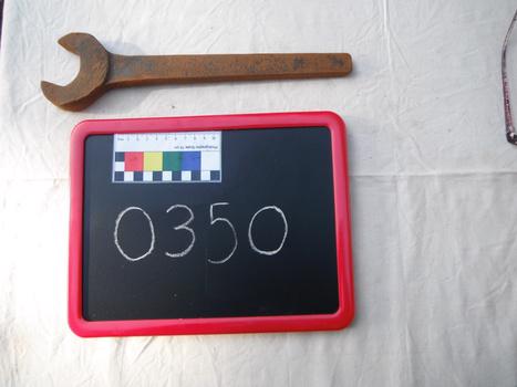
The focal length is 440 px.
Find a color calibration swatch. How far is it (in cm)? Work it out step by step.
Location: (167, 157)
Endpoints: (113, 158), (220, 156)
Size in the image = sqrt((220 - 113)**2 + (158 - 156)**2) = 107 px
True size ~ 11.5 cm
Distance = focal length * true size / size in the image = 440 * 11.5 / 107 = 47.3 cm
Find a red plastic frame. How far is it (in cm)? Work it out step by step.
Location: (217, 322)
Endpoints: (71, 238), (348, 218)
Size in the image = sqrt((348 - 71)**2 + (238 - 218)**2) = 278 px
True size ~ 28.8 cm
Distance = focal length * true size / size in the image = 440 * 28.8 / 278 = 45.6 cm
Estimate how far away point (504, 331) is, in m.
0.464
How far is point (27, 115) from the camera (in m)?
0.497
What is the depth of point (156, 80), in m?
0.489
